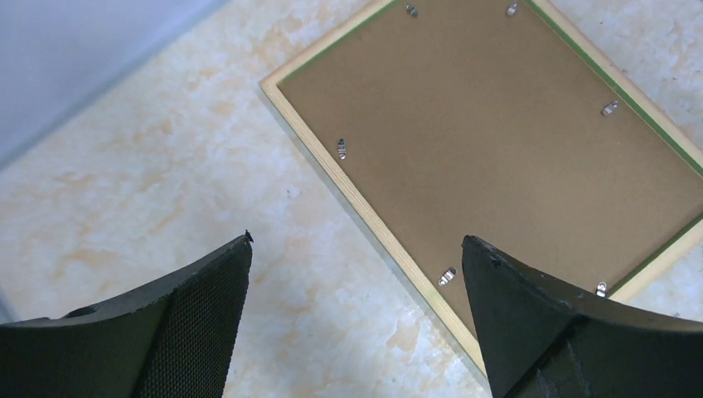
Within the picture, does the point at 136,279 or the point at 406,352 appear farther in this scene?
the point at 136,279

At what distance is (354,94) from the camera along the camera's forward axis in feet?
1.387

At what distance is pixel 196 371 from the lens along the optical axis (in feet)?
0.319

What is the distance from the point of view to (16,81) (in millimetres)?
388

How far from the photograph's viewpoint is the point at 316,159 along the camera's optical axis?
1.363 feet

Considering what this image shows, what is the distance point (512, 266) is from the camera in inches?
4.26

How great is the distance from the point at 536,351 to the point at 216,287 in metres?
0.091

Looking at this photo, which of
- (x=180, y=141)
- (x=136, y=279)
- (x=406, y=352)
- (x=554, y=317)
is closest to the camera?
(x=554, y=317)

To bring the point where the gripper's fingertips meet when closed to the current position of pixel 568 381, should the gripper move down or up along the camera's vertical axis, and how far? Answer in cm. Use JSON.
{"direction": "down", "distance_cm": 1.9}

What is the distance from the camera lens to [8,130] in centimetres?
42.2

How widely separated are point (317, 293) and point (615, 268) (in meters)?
0.318

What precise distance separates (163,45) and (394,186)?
34.9 centimetres

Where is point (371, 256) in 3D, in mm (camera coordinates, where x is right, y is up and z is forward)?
(16, -64, 398)

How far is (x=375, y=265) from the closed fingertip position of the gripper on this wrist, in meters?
0.254

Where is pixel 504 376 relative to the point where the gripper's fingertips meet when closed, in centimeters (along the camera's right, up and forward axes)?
(4.4, -3.3, -4.4)

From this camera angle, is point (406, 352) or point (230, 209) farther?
point (230, 209)

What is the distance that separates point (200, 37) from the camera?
0.458 metres

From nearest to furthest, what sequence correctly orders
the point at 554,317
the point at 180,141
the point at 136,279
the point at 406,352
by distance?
the point at 554,317
the point at 406,352
the point at 136,279
the point at 180,141

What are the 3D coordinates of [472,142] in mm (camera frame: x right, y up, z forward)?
(130, 64, 405)

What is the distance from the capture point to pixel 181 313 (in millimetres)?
88

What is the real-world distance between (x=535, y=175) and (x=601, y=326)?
36.8cm

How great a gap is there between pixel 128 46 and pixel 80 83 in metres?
0.073

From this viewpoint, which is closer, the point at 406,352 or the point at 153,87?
the point at 406,352

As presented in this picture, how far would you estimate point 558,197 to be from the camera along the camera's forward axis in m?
0.389

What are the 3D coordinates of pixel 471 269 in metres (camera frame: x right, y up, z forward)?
(0.043, -0.027, 0.135)

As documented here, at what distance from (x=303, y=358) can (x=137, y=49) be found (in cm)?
42.7

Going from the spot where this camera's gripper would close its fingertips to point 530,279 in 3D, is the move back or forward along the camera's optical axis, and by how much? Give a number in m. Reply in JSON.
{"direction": "back", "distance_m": 0.053}
